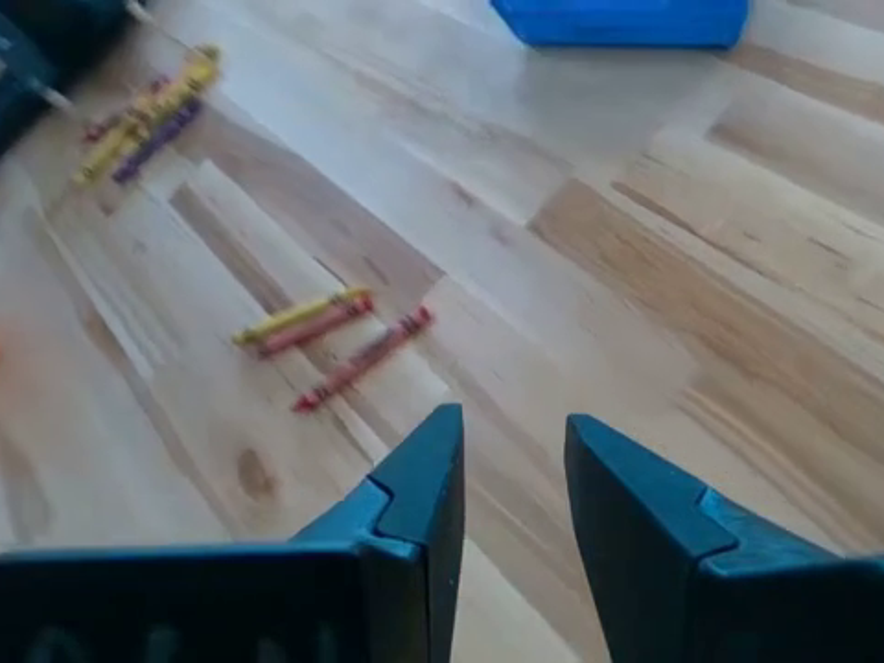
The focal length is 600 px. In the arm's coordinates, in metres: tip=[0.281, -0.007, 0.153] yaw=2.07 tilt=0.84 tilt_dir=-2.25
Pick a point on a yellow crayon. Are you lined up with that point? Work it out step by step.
Yellow crayon: at (304, 312)
Spot straight below the gripper: (655, 516)
Gap right in the image: about -0.181 m
Gap up in the image: about 0.119 m
Image right, in the arm's axes = (cos(yaw), sin(yaw)) = (cos(2.07), sin(2.07)) = (-0.479, 0.878)
Image up, in the arm's axes = (-sin(yaw), cos(yaw)) = (-0.878, -0.479)
Move = gap right * image right + gap up * image up = -0.181 * (-0.479, 0.878) + 0.119 * (-0.878, -0.479) = (-0.018, -0.216) m
Target = tip + move = (0.281, -0.007) + (-0.018, -0.216) = (0.263, -0.223) m
Length of the move = sqrt((-0.018)^2 + (-0.216)^2) = 0.217 m
Lined up (within 0.02 m)? 0.217 >= 0.02, so no
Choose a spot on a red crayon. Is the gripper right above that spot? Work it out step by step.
Red crayon: at (345, 374)
Spot straight below the gripper: (655, 516)
Gap right in the image: about -0.154 m
Gap up in the image: about 0.081 m
Image right, in the arm's axes = (cos(yaw), sin(yaw)) = (cos(2.07), sin(2.07)) = (-0.479, 0.878)
Image up, in the arm's axes = (-sin(yaw), cos(yaw)) = (-0.878, -0.479)
Move = gap right * image right + gap up * image up = -0.154 * (-0.479, 0.878) + 0.081 * (-0.878, -0.479) = (0.003, -0.174) m
Target = tip + move = (0.281, -0.007) + (0.003, -0.174) = (0.284, -0.181) m
Length of the move = sqrt(0.003^2 + (-0.174)^2) = 0.174 m
Lined up (within 0.02 m)? 0.174 >= 0.02, so no
